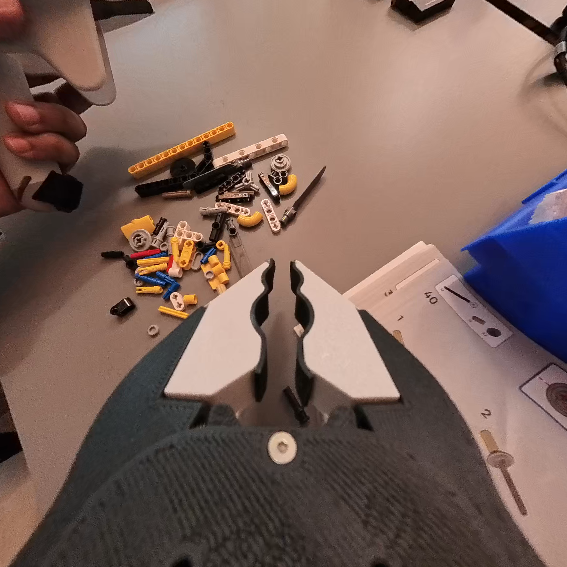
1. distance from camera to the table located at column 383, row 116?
Maybe 8.9 inches.
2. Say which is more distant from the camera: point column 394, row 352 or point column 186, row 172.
Point column 186, row 172 sits farther back.
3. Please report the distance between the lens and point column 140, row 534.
The depth is 1.5 inches.
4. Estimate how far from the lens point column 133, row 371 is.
Somewhere near 2.8 inches.
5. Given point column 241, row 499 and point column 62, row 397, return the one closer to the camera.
point column 241, row 499
